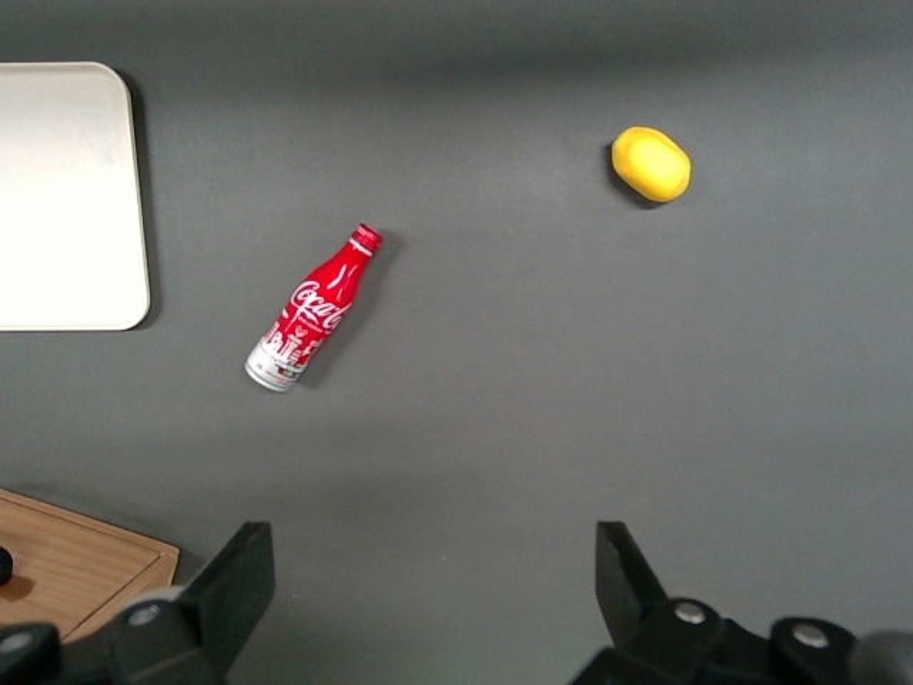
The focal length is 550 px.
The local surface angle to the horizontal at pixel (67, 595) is 89 deg.
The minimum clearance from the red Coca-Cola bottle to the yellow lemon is 9 inches.
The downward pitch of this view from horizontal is 81 deg.
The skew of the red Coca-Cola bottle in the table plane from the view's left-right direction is 52 deg.
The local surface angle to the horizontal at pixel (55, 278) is 1 deg.
